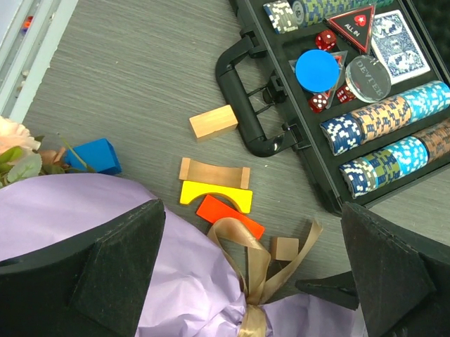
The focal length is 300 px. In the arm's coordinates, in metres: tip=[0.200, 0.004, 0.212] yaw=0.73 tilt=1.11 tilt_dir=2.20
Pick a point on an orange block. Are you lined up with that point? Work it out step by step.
Orange block: at (214, 210)
Where the gripper would land, going straight down: (217, 224)
Offset right in the image ≈ -0.003 m
Offset up in the image ≈ 0.016 m
Image right, in the arm's axes = (cos(yaw), sin(yaw)) = (cos(0.73), sin(0.73)) = (0.745, 0.667)
Image up, in the arm's axes = (-sin(yaw), cos(yaw)) = (-0.667, 0.745)
Move = offset right × image right + offset up × image up = -0.003 × (0.745, 0.667) + 0.016 × (-0.667, 0.745) = (-0.013, 0.010) m
Goal = tip + move = (0.200, 0.004) + (-0.013, 0.010) = (0.187, 0.014) m
Distance to move = √((-0.013)² + 0.010²) = 0.016 m
Lined up (within 0.02 m)? 0.016 < 0.02, so yes
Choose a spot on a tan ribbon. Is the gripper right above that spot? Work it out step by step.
Tan ribbon: at (229, 229)
Where the gripper would land, going straight down: (217, 224)
Offset right in the image ≈ 0.013 m
Offset up in the image ≈ -0.005 m
Image right, in the arm's axes = (cos(yaw), sin(yaw)) = (cos(0.73), sin(0.73)) = (0.745, 0.667)
Image up, in the arm's axes = (-sin(yaw), cos(yaw)) = (-0.667, 0.745)
Move = offset right × image right + offset up × image up = 0.013 × (0.745, 0.667) + (-0.005) × (-0.667, 0.745) = (0.013, 0.005) m
Goal = tip + move = (0.200, 0.004) + (0.013, 0.005) = (0.213, 0.009) m
Distance to move = √(0.013² + 0.005²) = 0.014 m
Lined up (within 0.02 m)? 0.014 < 0.02, so yes
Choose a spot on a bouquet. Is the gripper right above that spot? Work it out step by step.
Bouquet: at (1, 158)
Where the gripper would land, going straight down: (217, 224)
Offset right in the image ≈ -0.184 m
Offset up in the image ≈ 0.049 m
Image right, in the arm's axes = (cos(yaw), sin(yaw)) = (cos(0.73), sin(0.73)) = (0.745, 0.667)
Image up, in the arm's axes = (-sin(yaw), cos(yaw)) = (-0.667, 0.745)
Move = offset right × image right + offset up × image up = -0.184 × (0.745, 0.667) + 0.049 × (-0.667, 0.745) = (-0.170, -0.086) m
Goal = tip + move = (0.200, 0.004) + (-0.170, -0.086) = (0.030, -0.082) m
Distance to move = √((-0.170)² + (-0.086)²) = 0.191 m
Lined up (within 0.02 m)? 0.191 ≥ 0.02, so no
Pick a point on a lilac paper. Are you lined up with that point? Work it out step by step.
Lilac paper: at (47, 207)
Where the gripper would land, going straight down: (217, 224)
Offset right in the image ≈ -0.134 m
Offset up in the image ≈ 0.007 m
Image right, in the arm's axes = (cos(yaw), sin(yaw)) = (cos(0.73), sin(0.73)) = (0.745, 0.667)
Image up, in the arm's axes = (-sin(yaw), cos(yaw)) = (-0.667, 0.745)
Move = offset right × image right + offset up × image up = -0.134 × (0.745, 0.667) + 0.007 × (-0.667, 0.745) = (-0.104, -0.084) m
Goal = tip + move = (0.200, 0.004) + (-0.104, -0.084) = (0.096, -0.080) m
Distance to move = √((-0.104)² + (-0.084)²) = 0.134 m
Lined up (within 0.02 m)? 0.134 ≥ 0.02, so no
